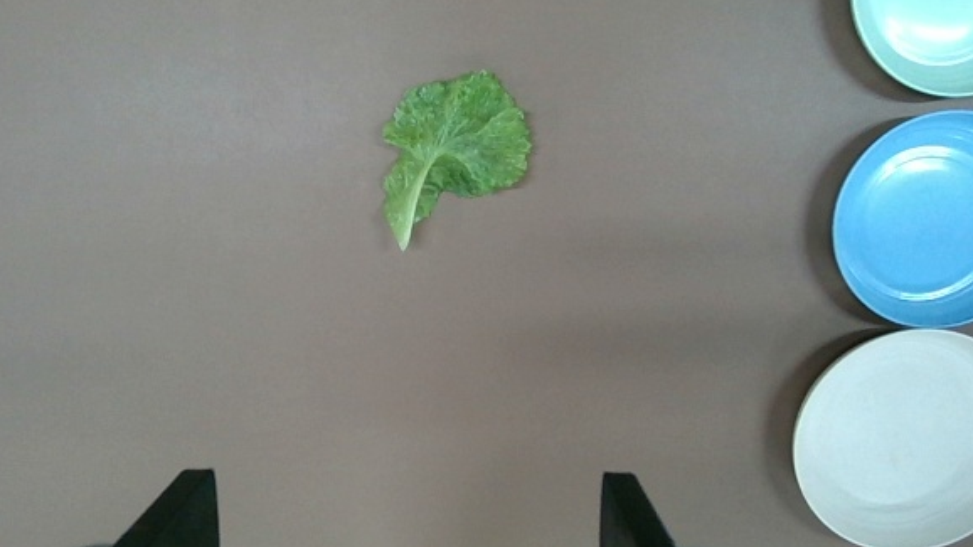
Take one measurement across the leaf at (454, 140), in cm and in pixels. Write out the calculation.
Actual span ≈ 13.9 cm
Edge pixels: (384, 183), (515, 104)
Span in pixels = sqrt((515 - 384)^2 + (183 - 104)^2) = 153 px
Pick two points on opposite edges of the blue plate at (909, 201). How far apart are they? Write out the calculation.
Actual span ≈ 18.7 cm
Edge pixels: (908, 122), (908, 325)
Span in pixels = 325 - 122 = 203 px
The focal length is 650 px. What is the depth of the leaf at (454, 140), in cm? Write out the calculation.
Distance from the camera = focal length * actual span / span in pixels = 650 * 13.9 / 153 = 59.1 cm
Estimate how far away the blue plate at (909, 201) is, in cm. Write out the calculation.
Distance from the camera = focal length * actual span / span in pixels = 650 * 18.7 / 203 = 59.9 cm
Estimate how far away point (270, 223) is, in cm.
61.6
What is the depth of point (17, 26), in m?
0.590
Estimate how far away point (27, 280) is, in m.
0.627
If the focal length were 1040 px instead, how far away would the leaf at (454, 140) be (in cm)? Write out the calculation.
Distance from the camera = focal length * actual span / span in pixels = 1040 * 13.9 / 153 = 94.5 cm
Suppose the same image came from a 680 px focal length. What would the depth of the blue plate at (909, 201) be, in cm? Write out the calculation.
Distance from the camera = focal length * actual span / span in pixels = 680 * 18.7 / 203 = 62.6 cm
